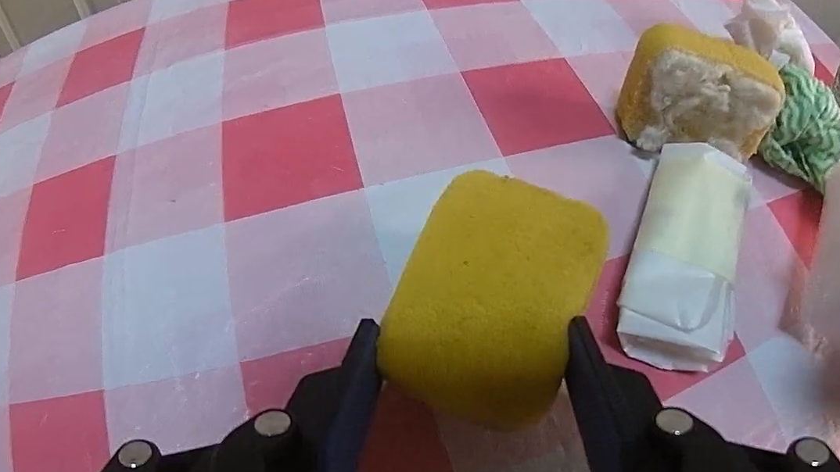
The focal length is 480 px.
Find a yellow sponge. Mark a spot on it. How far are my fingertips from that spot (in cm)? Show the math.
Where the fingertips would meet: pixel (473, 339), depth ≈ 13.1 cm
Yellow sponge: pixel (497, 298), depth ≈ 11.9 cm
Ahead = object depth − fingertip depth = 11.9 − 13.1 = -1.2 cm
Right of the fingertips ≈ 0.6 cm
Down from the fingertips ≈ -1.4 cm
Straight-line distance = √(ahead² + right² + down²) = √((-1.2)² + 0.6² + (-1.4)²) = 1.9 cm
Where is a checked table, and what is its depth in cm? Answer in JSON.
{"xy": [164, 184], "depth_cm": 17.5}
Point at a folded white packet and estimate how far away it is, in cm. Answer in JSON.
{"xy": [684, 262], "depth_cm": 14.8}
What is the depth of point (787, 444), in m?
0.138
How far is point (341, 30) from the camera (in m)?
0.238
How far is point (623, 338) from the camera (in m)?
0.144
